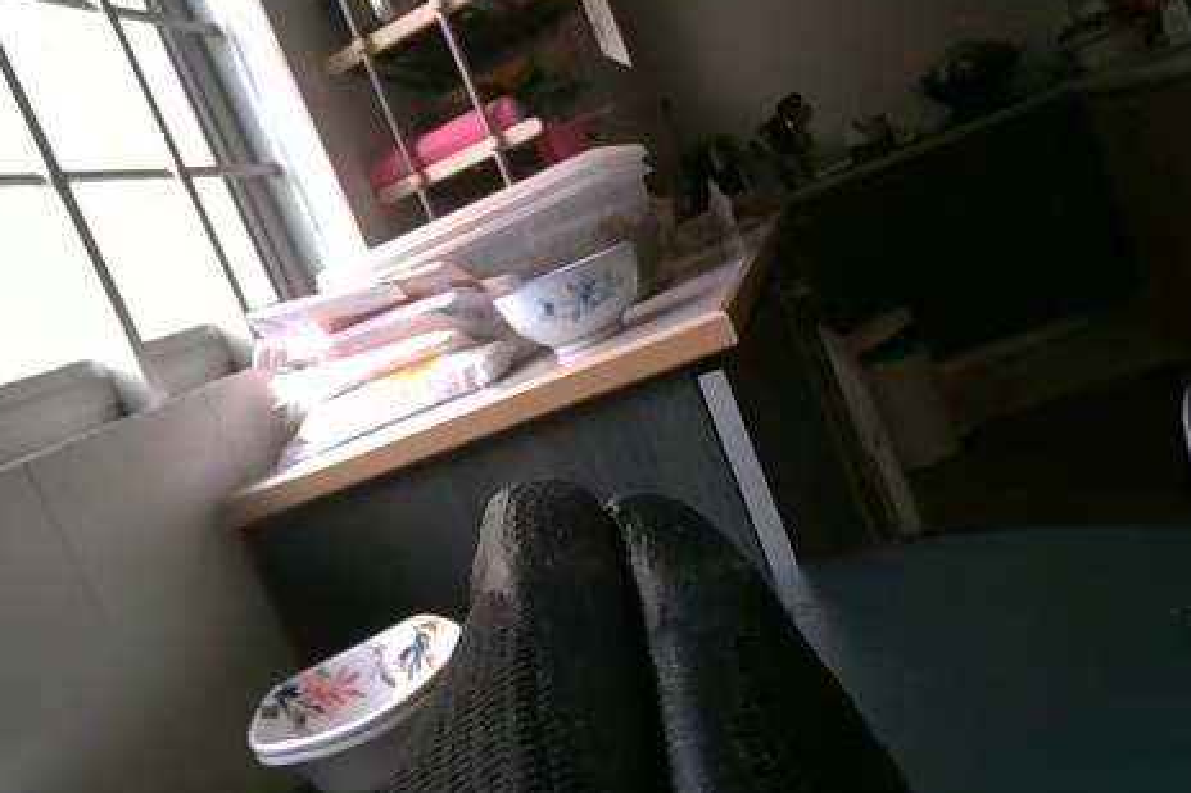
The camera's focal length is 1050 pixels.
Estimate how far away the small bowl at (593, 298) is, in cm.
77.7
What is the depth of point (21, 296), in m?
0.823
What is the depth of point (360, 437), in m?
0.815
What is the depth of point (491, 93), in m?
1.240
